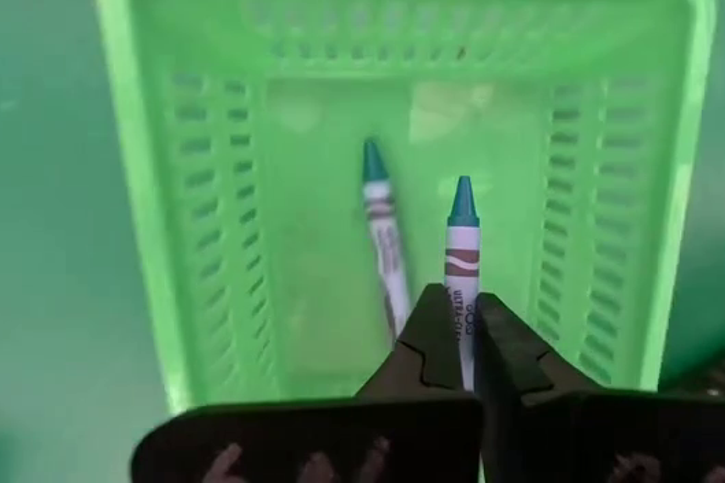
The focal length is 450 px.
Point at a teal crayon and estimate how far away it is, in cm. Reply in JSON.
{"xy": [461, 269], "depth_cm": 10.7}
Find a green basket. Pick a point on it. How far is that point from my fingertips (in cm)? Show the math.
Where the fingertips would meet: at (463, 313), depth ≈ 10.9 cm
Green basket: at (636, 152), depth ≈ 10.3 cm
Forward = object depth - fingertip depth = 10.3 - 10.9 = -0.6 cm
Right of the fingertips ≈ 4.0 cm
Down from the fingertips ≈ -3.8 cm
Straight-line distance = √(forward² + right² + down²) = √((-0.6)² + 4.0² + (-3.8)²) = 5.5 cm
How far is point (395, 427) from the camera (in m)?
0.04
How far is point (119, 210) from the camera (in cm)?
13.6
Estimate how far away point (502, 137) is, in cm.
14.1
